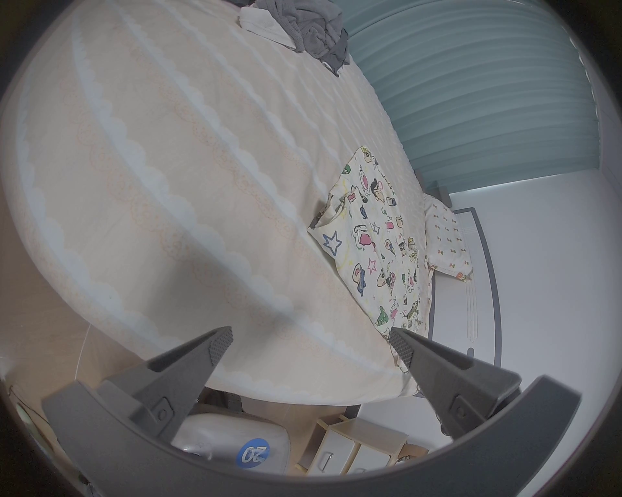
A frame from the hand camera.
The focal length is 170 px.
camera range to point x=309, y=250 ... 18.7 cm
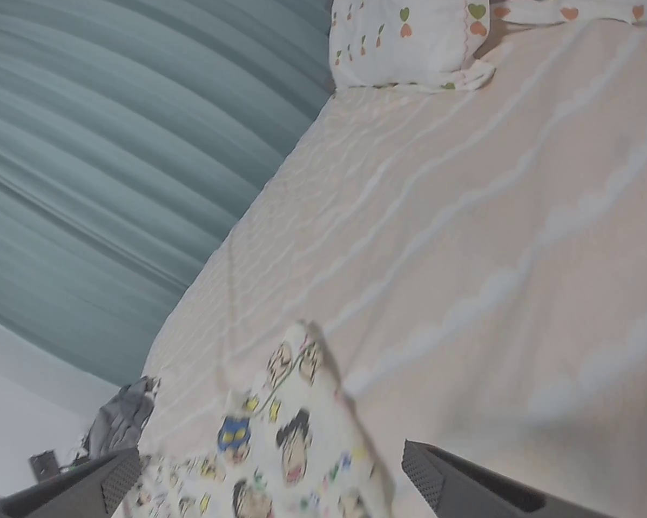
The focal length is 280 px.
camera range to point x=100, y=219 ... 127.3 cm
